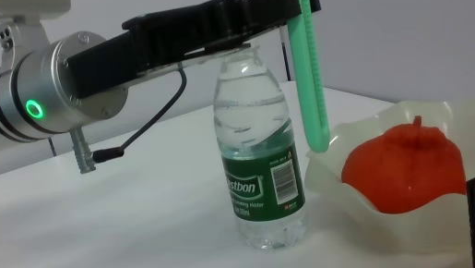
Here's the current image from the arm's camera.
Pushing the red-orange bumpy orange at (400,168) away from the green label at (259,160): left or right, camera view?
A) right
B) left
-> A
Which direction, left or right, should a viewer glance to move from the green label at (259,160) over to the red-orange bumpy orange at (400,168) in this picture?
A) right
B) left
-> A
